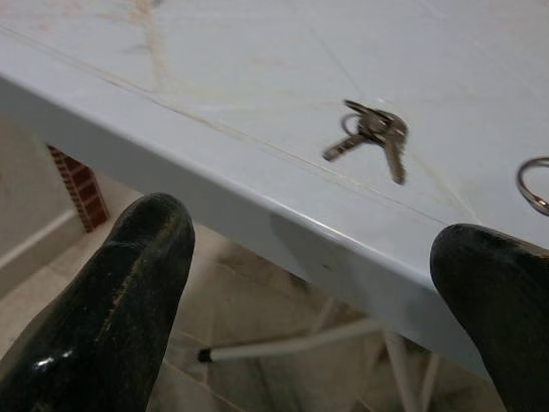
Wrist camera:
The camera sees pixel (x=358, y=291) at a depth of 178 mm.
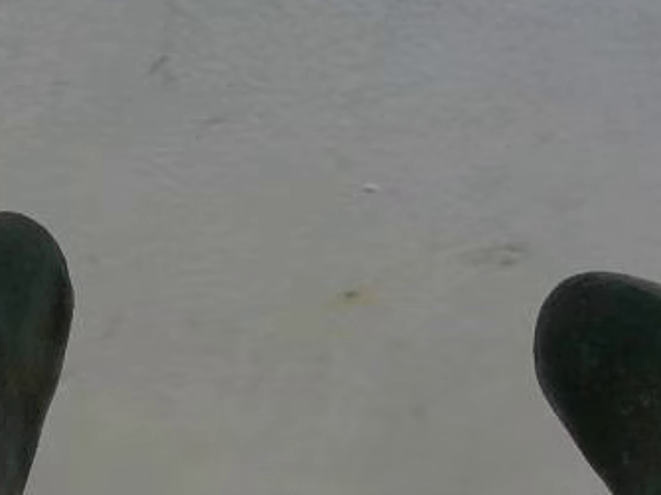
The camera sees pixel (x=600, y=296) at a depth of 100 mm.
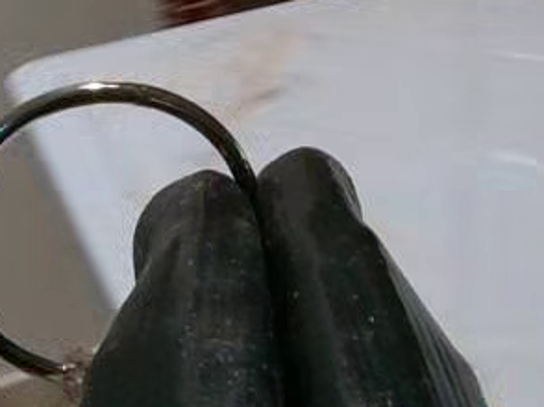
The camera sees pixel (x=108, y=176) at a depth of 339 mm.
